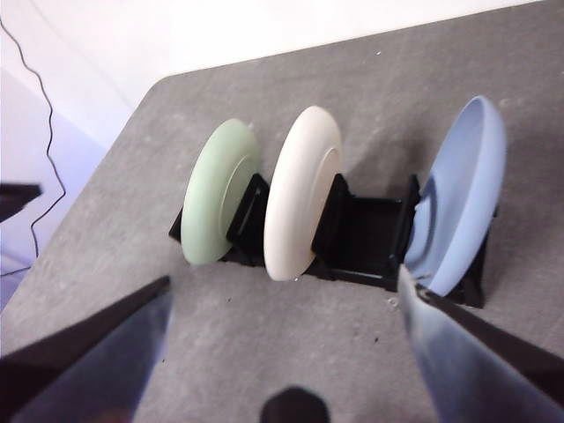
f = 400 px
Operator: Suppose you trimmed away the left half of the picture. Would most of the rack seen at x=367, y=233 remain?
[A] no [B] yes
Robot: [B] yes
Operator: Imagine wiping the image blank with a sideways stroke beginning at the left border. Does the rack seen at x=367, y=233 vanish ahead of the centre point?
[A] yes [B] no
Robot: [B] no
